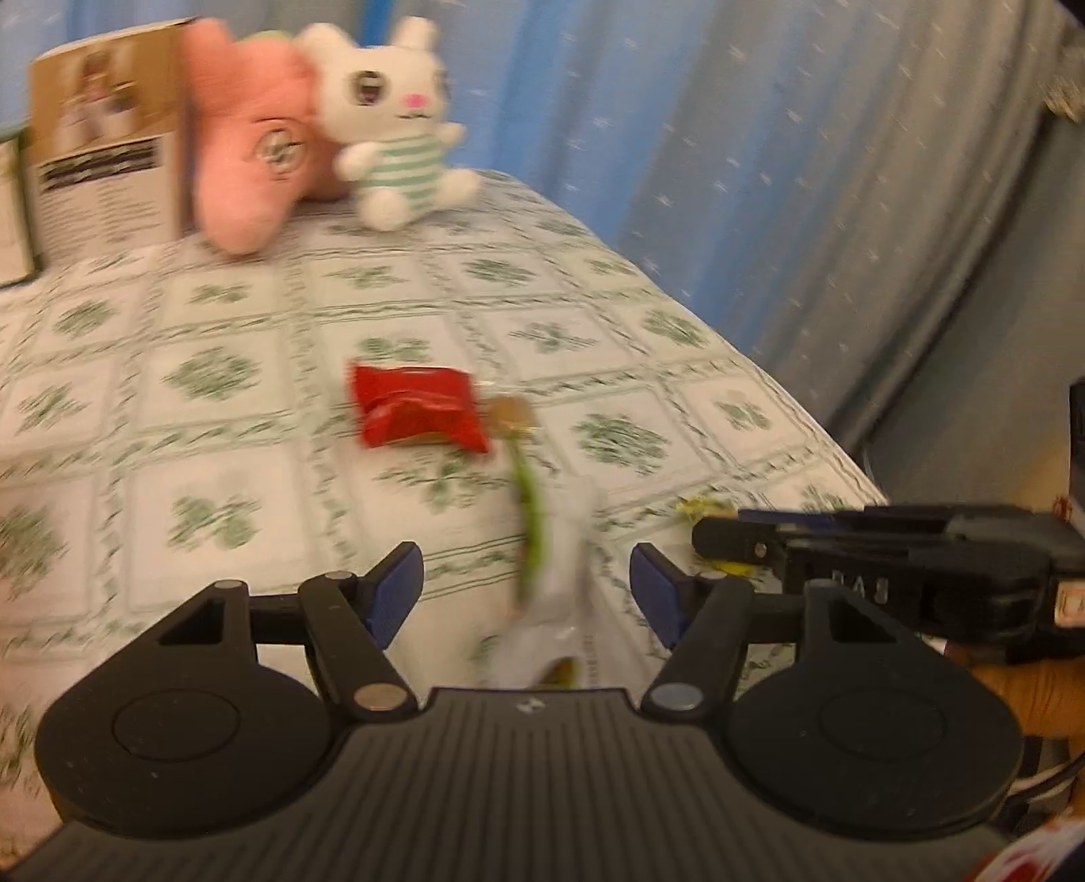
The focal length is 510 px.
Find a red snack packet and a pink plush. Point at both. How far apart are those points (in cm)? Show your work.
Red snack packet: pixel (401, 402), depth ≈ 20.6 cm
Pink plush: pixel (262, 148), depth ≈ 30.3 cm
Gap in the image plane ≈ 25.2 cm
Depth gap = 30.3 − 20.6 = 9.7 cm
Distance = √(gap in the image plane² + depth gap²) = √(25.2² + 9.7²) = 27.0 cm
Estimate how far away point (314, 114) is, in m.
0.315
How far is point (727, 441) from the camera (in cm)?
28.3
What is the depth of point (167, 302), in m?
0.253
